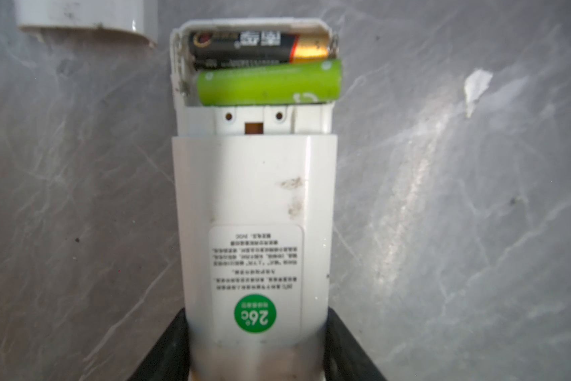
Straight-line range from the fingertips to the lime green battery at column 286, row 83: 8.6 centimetres.
